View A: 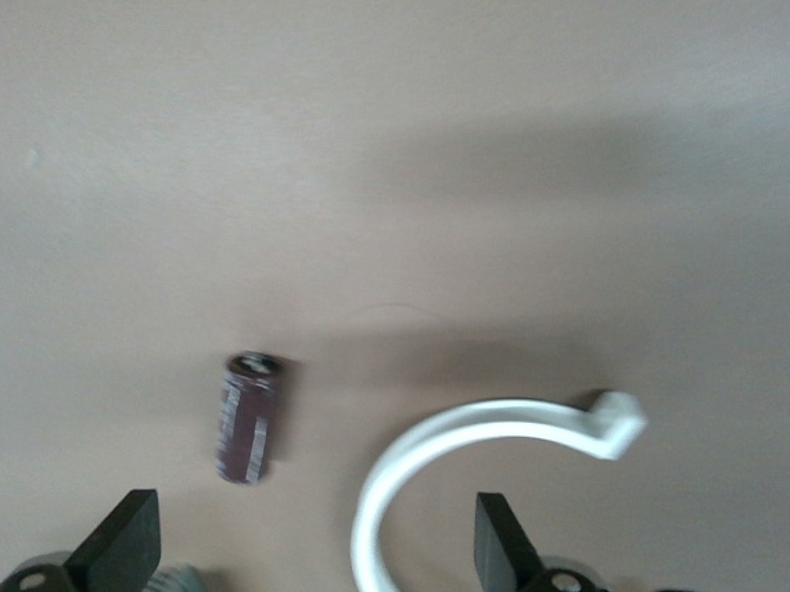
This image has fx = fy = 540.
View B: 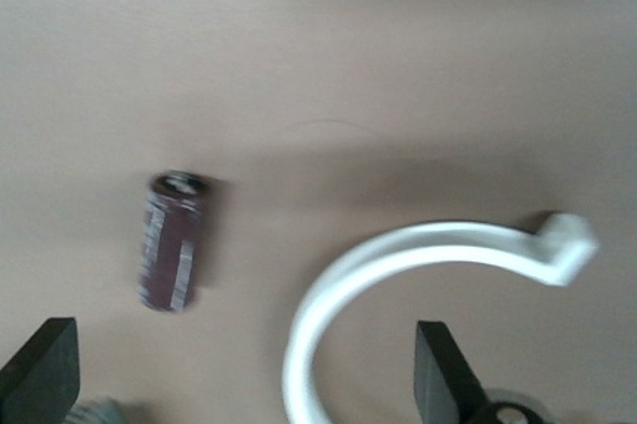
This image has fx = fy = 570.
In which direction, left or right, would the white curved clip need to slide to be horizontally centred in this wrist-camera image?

Left.

